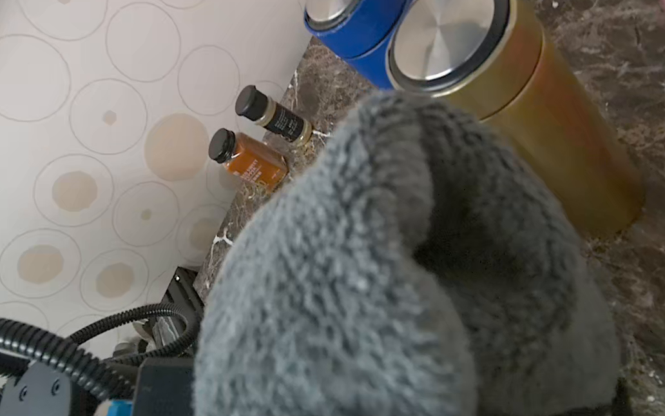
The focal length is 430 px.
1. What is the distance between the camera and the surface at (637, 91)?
Approximately 34 cm.
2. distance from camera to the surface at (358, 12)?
Approximately 24 cm.
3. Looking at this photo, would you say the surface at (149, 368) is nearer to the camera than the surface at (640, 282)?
Yes.
